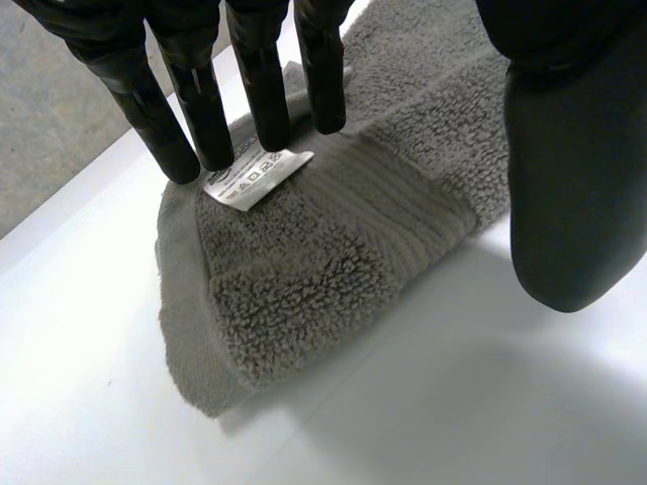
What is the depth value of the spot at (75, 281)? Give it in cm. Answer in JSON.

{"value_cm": 29.7}

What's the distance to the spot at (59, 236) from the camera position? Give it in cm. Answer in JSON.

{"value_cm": 39.3}

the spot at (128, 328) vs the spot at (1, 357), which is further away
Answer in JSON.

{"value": "spot at (1, 357)"}

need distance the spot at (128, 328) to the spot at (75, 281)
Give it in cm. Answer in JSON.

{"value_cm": 11.3}

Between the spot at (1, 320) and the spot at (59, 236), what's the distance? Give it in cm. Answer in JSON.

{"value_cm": 10.0}

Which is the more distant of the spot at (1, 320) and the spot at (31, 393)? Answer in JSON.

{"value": "spot at (1, 320)"}

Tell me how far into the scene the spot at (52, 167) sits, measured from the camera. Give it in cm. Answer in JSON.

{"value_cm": 52.3}

